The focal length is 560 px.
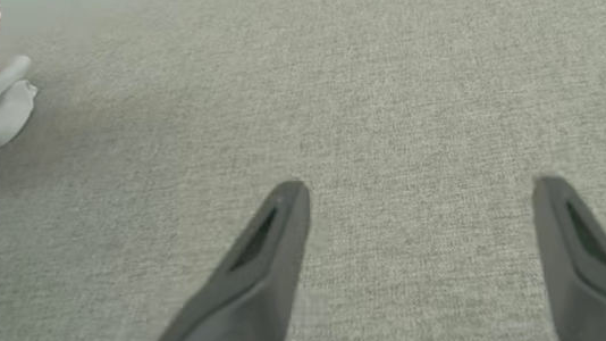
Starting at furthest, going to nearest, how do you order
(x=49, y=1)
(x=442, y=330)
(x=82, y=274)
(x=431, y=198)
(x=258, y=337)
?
(x=49, y=1) > (x=82, y=274) > (x=431, y=198) > (x=442, y=330) > (x=258, y=337)

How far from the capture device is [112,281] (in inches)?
8.12

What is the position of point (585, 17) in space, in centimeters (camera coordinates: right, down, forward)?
(12.7, -6.9, 23.6)

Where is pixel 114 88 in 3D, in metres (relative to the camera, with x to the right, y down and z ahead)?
(-0.095, -0.042, 0.304)

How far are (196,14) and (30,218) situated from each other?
16.5cm

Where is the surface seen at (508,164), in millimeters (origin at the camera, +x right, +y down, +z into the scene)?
(72, -2, 188)

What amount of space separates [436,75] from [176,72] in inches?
5.36

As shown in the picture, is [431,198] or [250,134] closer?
[431,198]

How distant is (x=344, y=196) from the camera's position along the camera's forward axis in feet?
0.658

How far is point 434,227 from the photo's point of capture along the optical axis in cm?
18.0

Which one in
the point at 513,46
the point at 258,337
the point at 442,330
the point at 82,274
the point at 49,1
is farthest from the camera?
the point at 49,1

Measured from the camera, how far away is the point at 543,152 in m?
0.187

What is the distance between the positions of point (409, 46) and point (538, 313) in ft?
0.478

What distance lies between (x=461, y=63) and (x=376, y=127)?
0.052m

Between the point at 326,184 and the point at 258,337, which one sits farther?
the point at 326,184

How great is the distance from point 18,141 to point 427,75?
0.198 m

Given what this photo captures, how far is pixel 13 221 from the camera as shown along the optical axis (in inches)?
9.71

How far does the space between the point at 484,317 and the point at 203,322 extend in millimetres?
101

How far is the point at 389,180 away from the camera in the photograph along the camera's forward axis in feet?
0.655

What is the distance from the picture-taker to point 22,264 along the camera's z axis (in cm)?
22.7

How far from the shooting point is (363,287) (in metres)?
0.173

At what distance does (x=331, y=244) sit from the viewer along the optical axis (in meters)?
0.188

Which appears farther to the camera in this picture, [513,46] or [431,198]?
[513,46]
